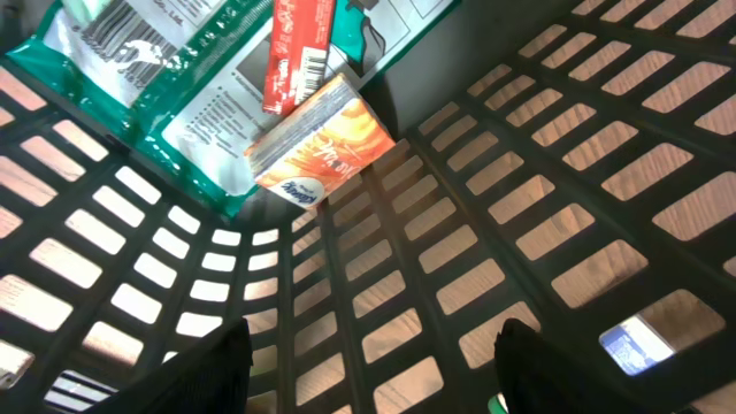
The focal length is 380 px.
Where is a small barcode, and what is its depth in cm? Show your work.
Position in the image: (127, 41)
Edge pixels: (111, 61), (146, 23)
Apparent size = √((146 - 111)² + (61 - 23)²) = 52 px
Real size ≈ 2.8 cm
Distance from the camera = focal length · real size / apparent size = 380 · 2.8 / 52 = 20.5 cm
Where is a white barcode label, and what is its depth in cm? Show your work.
Position in the image: (313, 55)
Edge pixels: (308, 98), (315, 48)
Apparent size = √((315 - 308)² + (98 - 48)²) = 50 px
Real size ≈ 2.7 cm
Distance from the camera = focal length · real size / apparent size = 380 · 2.7 / 50 = 20.5 cm
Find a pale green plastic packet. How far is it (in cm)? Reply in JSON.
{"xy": [144, 68], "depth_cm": 19.8}
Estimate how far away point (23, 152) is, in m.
0.167
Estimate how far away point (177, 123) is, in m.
0.213
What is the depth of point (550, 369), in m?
0.068
